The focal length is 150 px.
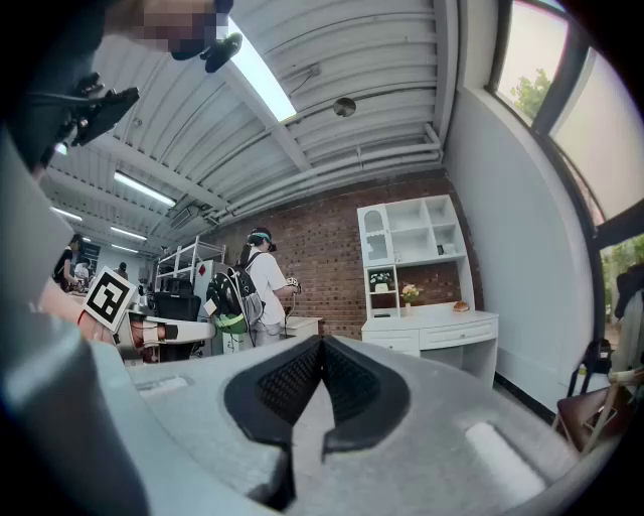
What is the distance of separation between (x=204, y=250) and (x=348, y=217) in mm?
2727

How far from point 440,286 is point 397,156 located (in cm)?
163.3

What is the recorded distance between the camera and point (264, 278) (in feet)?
3.47

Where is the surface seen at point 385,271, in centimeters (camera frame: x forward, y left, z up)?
(152.0, -65.3, -12.9)

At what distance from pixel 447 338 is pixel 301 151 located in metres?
2.54

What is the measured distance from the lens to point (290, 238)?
7.357 ft

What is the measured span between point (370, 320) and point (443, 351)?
626mm

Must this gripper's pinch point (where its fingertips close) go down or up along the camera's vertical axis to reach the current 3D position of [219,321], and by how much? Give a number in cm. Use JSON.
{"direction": "down", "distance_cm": 35.2}

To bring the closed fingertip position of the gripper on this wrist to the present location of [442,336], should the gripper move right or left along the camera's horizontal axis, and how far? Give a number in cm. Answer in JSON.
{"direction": "right", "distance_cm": 79.7}

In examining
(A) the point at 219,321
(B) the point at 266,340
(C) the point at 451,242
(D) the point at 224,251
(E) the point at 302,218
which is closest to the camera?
(A) the point at 219,321

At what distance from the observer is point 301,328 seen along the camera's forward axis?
1.33 metres

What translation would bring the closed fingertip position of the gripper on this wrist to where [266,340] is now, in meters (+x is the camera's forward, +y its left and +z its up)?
(0.904, 0.416, -0.544)

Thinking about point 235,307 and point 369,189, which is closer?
point 235,307

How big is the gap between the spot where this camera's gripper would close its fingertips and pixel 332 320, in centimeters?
179.3

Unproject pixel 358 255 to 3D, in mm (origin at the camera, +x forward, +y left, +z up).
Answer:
(1819, -430, 45)

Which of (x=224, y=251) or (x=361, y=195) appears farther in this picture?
(x=224, y=251)

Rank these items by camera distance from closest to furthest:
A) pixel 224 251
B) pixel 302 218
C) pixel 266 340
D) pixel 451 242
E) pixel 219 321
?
pixel 219 321
pixel 266 340
pixel 451 242
pixel 302 218
pixel 224 251

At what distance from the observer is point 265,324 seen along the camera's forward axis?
3.291ft

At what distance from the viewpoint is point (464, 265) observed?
1.15m

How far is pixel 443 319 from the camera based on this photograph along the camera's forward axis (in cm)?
94.2

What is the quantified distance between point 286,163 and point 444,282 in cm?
261.4

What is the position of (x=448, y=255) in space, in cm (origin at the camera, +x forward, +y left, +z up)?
(117.1, -114.8, 3.5)

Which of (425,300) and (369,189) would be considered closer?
(425,300)

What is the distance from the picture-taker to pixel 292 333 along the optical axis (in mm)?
1279

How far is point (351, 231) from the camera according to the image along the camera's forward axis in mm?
1919

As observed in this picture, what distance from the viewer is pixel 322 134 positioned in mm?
1655

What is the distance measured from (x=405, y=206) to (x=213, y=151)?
2636 millimetres
